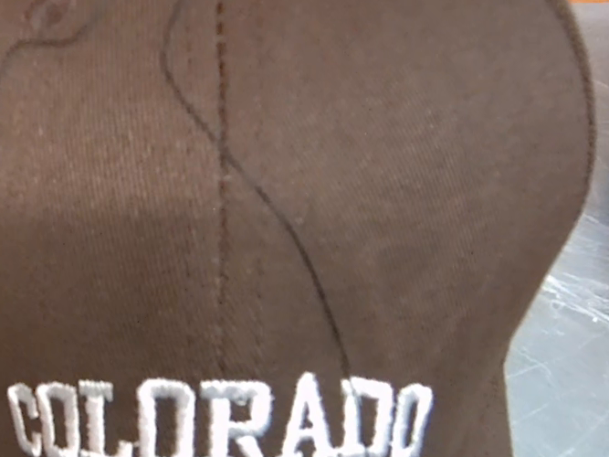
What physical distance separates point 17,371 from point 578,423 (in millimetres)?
179

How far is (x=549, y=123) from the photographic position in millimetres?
125

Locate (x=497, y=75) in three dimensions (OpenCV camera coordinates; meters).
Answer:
(0.028, -0.022, 0.117)

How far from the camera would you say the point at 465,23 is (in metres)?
0.12

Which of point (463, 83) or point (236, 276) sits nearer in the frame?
point (236, 276)

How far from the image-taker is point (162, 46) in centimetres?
9.4

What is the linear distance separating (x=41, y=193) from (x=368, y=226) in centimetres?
5.0

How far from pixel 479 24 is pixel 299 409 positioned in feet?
0.21

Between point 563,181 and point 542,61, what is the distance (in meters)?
0.02

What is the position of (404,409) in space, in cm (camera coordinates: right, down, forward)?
(1.6, 2.9, 11.2)

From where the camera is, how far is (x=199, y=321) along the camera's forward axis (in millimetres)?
90

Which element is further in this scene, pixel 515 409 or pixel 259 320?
pixel 515 409

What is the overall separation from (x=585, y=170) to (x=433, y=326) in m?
0.05

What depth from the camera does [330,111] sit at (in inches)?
3.84

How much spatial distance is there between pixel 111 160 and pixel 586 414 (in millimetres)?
184

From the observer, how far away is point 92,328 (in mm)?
91

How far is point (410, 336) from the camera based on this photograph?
0.11 metres

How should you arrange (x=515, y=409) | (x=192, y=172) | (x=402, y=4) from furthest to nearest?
(x=515, y=409), (x=402, y=4), (x=192, y=172)

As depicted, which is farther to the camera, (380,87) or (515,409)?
(515,409)

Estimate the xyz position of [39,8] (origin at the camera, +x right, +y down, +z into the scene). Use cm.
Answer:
(-4.4, -3.5, 10.1)

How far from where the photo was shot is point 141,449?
9.3 centimetres

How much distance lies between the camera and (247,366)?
9.3 cm

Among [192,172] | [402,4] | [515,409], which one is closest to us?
[192,172]
